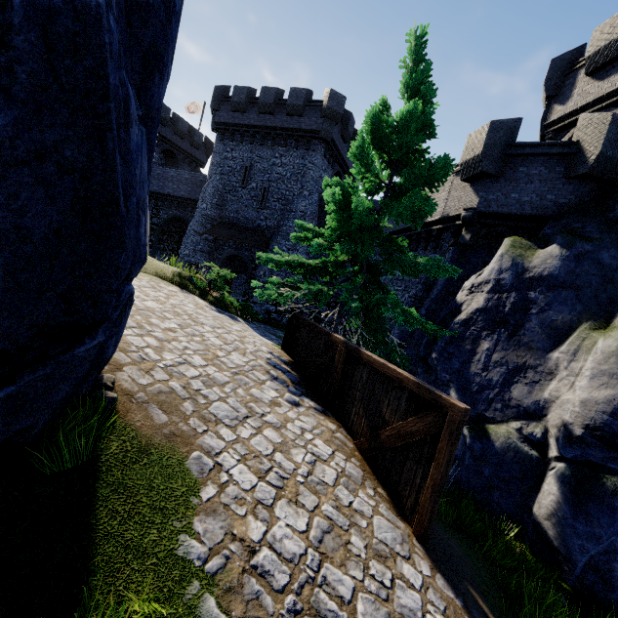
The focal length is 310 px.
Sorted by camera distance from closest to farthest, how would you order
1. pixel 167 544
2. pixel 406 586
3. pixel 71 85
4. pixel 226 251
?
1. pixel 71 85
2. pixel 167 544
3. pixel 406 586
4. pixel 226 251

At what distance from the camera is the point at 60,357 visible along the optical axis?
2.36 m

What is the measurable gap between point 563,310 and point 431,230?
26.2 feet

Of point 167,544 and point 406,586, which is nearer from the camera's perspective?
point 167,544

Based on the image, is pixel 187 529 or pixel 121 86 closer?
pixel 121 86

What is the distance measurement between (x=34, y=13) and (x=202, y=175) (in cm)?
3305

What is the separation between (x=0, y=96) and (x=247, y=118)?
28.0 meters

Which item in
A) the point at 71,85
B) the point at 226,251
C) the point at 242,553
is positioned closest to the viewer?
the point at 71,85

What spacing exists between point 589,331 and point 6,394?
10711 mm

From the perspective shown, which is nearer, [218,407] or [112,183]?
[112,183]

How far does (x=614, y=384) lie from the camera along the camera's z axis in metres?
6.75

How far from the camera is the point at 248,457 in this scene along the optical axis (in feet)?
14.0

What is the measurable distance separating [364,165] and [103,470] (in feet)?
30.1

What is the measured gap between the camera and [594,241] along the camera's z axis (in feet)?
29.8

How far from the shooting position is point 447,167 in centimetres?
860

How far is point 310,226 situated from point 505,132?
8.75m

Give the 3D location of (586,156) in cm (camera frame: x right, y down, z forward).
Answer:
(897, -493, 1013)

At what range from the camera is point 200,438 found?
164 inches

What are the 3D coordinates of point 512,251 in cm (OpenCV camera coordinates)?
(657, -187, 1012)

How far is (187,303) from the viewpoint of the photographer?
9.66 meters

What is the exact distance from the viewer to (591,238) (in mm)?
9206

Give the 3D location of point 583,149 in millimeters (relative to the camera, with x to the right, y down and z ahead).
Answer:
(9010, -5235, 10288)

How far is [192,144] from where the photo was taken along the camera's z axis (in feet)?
118
